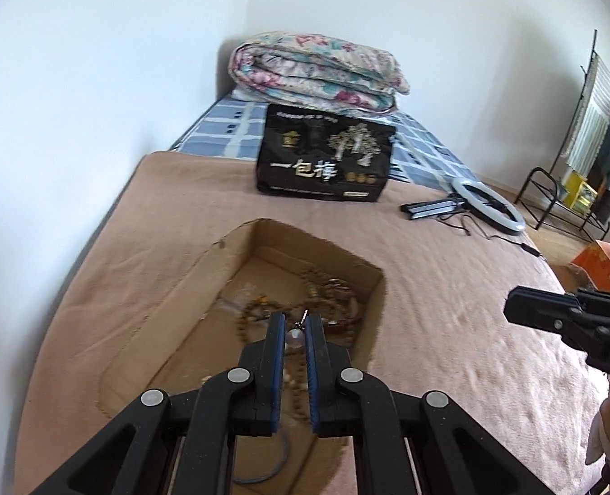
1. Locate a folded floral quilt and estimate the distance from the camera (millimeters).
(319, 75), 948 mm
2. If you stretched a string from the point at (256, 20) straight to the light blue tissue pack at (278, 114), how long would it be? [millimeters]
no light blue tissue pack visible
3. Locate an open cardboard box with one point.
(319, 241)
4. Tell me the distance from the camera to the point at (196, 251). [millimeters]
341
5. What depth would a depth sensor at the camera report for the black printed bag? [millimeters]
454
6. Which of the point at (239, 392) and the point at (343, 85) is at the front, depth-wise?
point at (239, 392)
